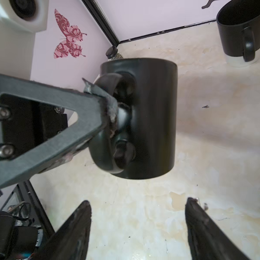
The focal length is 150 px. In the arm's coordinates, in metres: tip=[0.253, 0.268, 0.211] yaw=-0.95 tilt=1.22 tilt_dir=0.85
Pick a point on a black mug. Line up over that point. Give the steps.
Black mug: at (151, 117)
Going straight down, the gripper lands at: (200, 231)
Error right in the image ≈ 0.018 m, ignoring height (the point only appears left of the landing spot because of the viewpoint)
Error up in the image ≈ 0.061 m
Image right, in the arm's axes = (cos(yaw), sin(yaw)) = (cos(-0.95), sin(-0.95)) = (0.582, -0.813)
Image up, in the arm's axes = (-sin(yaw), cos(yaw)) = (0.813, 0.582)
Move = error right × image right + error up × image up = 0.018 × (0.582, -0.813) + 0.061 × (0.813, 0.582) = (0.060, 0.021) m
Target = tip + move = (0.253, 0.268) + (0.060, 0.021) = (0.313, 0.289) m
Distance to move = √(0.060² + 0.021²) = 0.064 m
Lined up before the move (within 0.02 m)? 0.064 ≥ 0.02, so no
